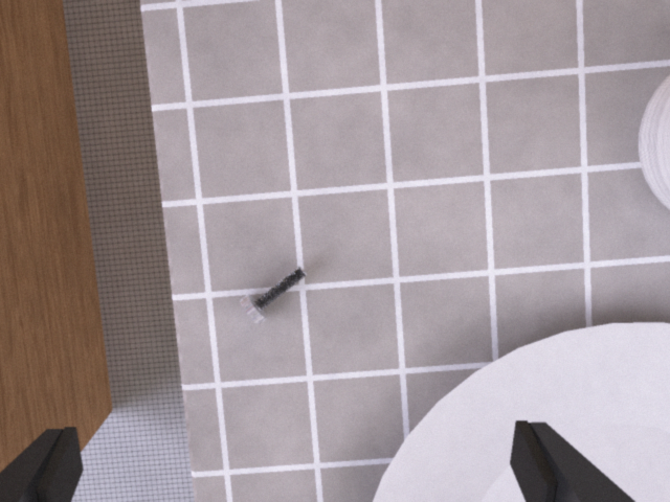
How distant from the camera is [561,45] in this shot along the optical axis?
0.324 metres

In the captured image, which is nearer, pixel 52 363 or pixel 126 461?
pixel 52 363

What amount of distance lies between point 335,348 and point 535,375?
92 millimetres

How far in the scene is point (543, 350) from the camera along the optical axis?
0.324 m

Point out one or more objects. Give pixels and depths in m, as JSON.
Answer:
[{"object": "bolt", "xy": [270, 296], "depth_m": 0.324}]

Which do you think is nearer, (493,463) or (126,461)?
(493,463)

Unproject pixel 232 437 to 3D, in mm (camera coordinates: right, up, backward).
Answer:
(-49, -91, -343)

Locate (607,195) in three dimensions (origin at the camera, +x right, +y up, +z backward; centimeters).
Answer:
(12.5, 2.6, -33.4)

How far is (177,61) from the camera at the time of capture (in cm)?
31.8

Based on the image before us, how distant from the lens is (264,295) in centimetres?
32.6

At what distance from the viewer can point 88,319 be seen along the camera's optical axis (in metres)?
1.148

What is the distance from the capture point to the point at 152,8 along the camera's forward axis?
31.4cm

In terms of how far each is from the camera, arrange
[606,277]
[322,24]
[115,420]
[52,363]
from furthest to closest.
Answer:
1. [115,420]
2. [52,363]
3. [606,277]
4. [322,24]

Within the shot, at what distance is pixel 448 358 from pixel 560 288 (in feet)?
0.201

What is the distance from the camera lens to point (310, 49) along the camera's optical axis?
12.59 inches

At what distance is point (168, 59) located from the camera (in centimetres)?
31.8

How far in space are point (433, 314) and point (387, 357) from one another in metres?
0.030

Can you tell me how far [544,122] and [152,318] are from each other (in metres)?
0.999
